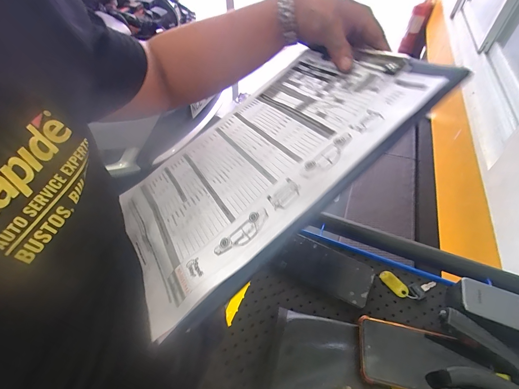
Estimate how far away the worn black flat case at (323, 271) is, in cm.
45.7
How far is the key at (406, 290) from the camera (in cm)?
43.5
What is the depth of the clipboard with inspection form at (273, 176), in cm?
31.4
